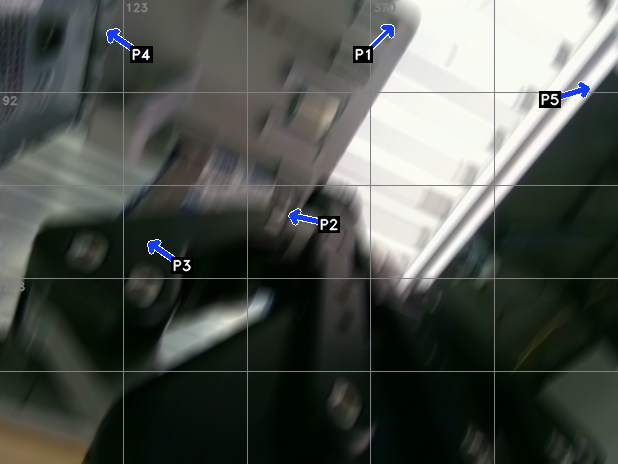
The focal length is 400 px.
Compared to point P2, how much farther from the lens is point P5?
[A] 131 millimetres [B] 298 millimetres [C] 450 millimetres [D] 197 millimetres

D

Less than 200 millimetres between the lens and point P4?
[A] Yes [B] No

B

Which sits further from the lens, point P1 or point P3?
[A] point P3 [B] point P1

B

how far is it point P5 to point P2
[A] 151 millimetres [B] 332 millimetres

B

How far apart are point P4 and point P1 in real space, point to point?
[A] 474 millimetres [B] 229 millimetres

B

